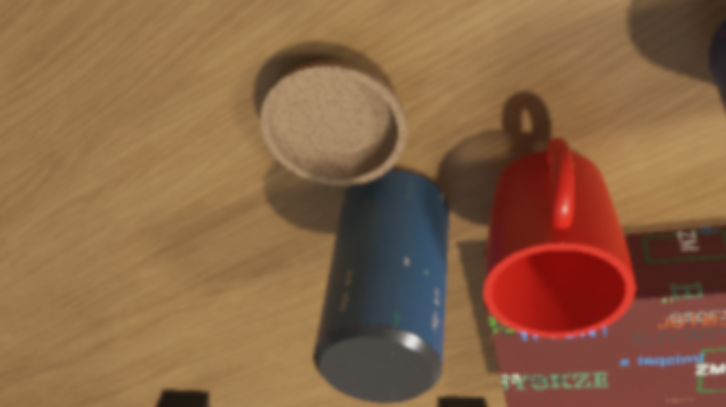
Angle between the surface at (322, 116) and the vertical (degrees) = 90
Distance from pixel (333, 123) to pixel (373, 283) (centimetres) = 10
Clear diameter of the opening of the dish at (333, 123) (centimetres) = 7
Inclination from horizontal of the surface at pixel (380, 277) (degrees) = 90
